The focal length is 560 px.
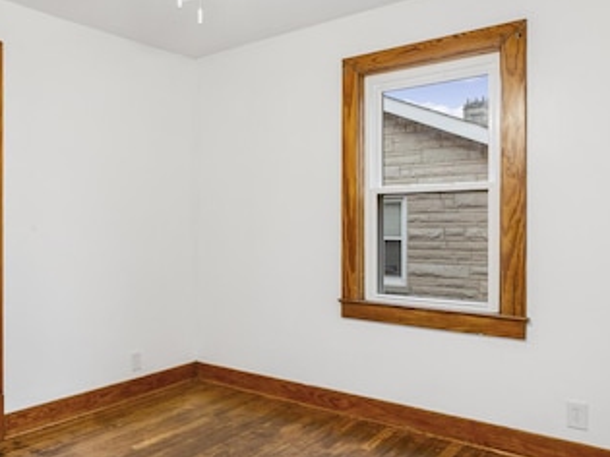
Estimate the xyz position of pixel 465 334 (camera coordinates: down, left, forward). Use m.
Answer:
(0.60, -0.88, 3.42)

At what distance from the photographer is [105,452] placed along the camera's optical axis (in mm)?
2926

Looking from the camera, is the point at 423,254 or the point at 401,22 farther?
the point at 423,254

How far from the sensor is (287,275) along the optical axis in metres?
4.07

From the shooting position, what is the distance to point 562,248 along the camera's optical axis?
3182 mm

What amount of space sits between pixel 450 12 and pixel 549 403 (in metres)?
2.22

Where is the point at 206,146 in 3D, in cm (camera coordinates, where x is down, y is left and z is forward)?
(-66, 82, 445)

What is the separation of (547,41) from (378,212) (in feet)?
4.26

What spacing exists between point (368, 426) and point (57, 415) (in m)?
1.96

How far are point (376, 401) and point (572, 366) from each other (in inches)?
43.8

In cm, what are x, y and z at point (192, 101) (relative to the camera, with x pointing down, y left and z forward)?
(-104, 94, 450)

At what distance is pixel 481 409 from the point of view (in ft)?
11.1

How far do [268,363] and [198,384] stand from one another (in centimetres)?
65

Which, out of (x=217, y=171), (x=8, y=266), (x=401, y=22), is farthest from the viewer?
(x=217, y=171)

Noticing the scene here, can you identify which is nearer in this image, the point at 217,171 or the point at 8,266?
the point at 8,266

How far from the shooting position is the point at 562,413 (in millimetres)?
3171

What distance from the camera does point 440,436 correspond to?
137 inches

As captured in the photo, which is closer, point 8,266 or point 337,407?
point 8,266

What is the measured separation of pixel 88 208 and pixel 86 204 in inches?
1.2

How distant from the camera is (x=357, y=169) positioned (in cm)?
376

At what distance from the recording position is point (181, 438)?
321 centimetres

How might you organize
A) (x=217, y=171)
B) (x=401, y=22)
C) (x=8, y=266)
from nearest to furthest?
(x=8, y=266) < (x=401, y=22) < (x=217, y=171)

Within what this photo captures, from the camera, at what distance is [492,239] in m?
3.42
